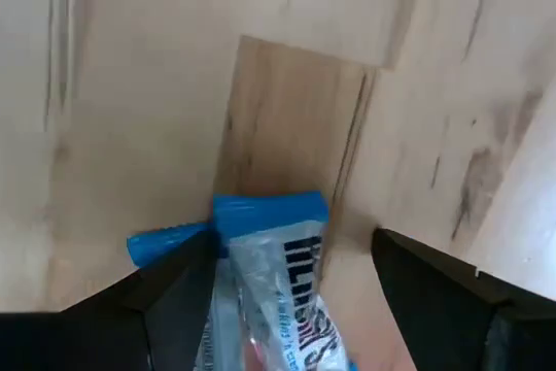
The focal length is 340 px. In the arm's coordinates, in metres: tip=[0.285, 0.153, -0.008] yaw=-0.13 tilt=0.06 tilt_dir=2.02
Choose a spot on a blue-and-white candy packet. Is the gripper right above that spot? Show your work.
Blue-and-white candy packet: at (268, 223)
Where the gripper would land: (301, 241)
Gap right in the image ≈ -0.010 m
Gap up in the image ≈ 0.013 m
Image right, in the arm's axes = (cos(yaw), sin(yaw)) = (cos(-0.13), sin(-0.13)) = (0.992, -0.130)
Image up, in the arm's axes = (-sin(yaw), cos(yaw)) = (0.130, 0.992)
Move = gap right · image right + gap up · image up = -0.010 · (0.992, -0.130) + 0.013 · (0.130, 0.992) = (-0.008, 0.014) m
New position = tip + move = (0.285, 0.153) + (-0.008, 0.014) = (0.277, 0.167) m
Length of the move = √((-0.008)² + 0.014²) = 0.016 m
Lined up (within 0.02 m)? 0.016 < 0.02, so yes
